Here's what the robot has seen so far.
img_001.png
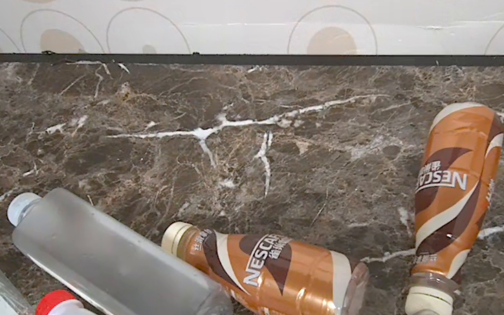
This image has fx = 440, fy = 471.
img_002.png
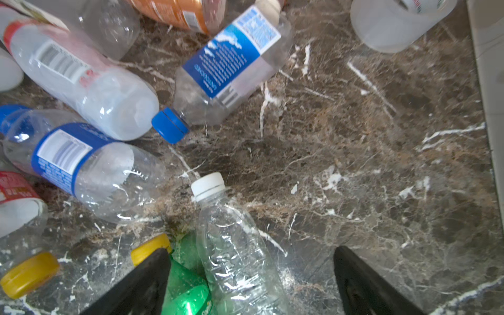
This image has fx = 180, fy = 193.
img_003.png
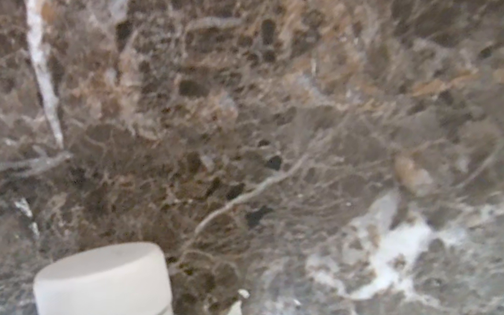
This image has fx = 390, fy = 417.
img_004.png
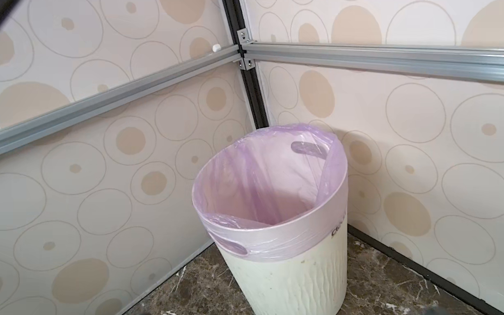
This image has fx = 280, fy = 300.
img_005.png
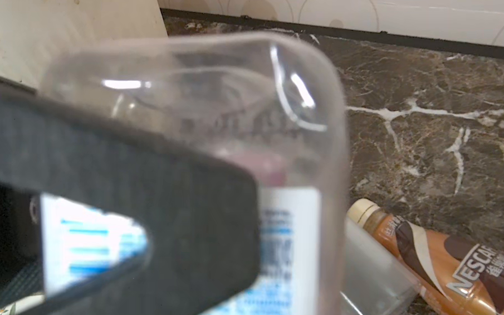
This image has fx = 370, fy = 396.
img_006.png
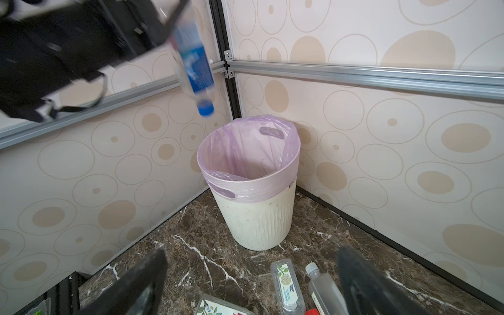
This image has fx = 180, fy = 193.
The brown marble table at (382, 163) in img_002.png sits 21.2cm from the camera.
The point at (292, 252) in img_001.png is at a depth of 29.5cm.
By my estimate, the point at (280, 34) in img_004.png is 61.8cm from the camera.
